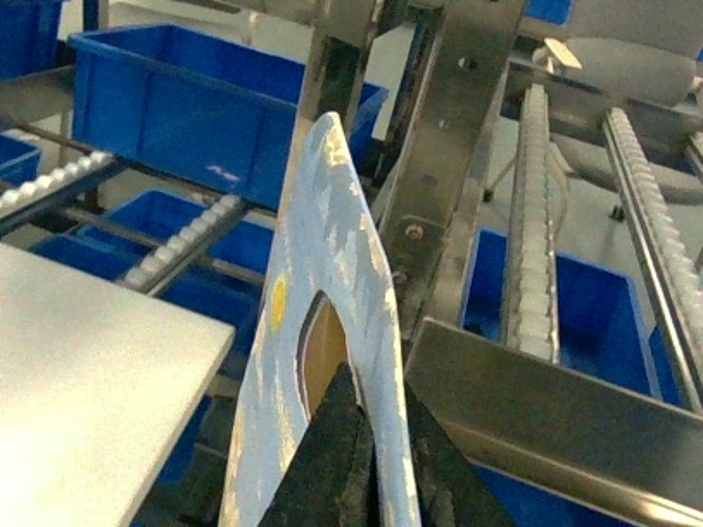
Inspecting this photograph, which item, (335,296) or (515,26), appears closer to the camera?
(335,296)

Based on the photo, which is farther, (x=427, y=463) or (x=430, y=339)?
(x=430, y=339)

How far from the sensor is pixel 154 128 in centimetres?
105.4

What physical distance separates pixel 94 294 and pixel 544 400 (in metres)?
0.42

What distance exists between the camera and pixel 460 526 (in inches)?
2.75

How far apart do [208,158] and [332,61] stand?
2.009ft

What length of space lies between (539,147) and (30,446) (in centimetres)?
71.6

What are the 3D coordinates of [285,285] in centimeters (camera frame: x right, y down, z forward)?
(-1.4, 0.5, 14.6)

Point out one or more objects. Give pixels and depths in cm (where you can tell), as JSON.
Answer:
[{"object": "grey chair", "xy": [636, 19]}, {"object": "conveyor", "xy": [534, 211], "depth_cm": 75.4}]

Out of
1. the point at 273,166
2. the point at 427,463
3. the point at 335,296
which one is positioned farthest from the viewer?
the point at 273,166

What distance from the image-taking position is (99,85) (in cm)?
104.4

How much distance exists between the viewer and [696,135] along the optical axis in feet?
3.78

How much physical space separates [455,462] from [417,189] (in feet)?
1.58

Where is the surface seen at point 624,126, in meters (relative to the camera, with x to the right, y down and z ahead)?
(0.426, -0.215, 1.099)

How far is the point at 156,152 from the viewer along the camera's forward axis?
1.07 metres

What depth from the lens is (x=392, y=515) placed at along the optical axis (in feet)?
0.24

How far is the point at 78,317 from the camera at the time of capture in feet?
2.05

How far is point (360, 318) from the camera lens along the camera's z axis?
0.322 feet
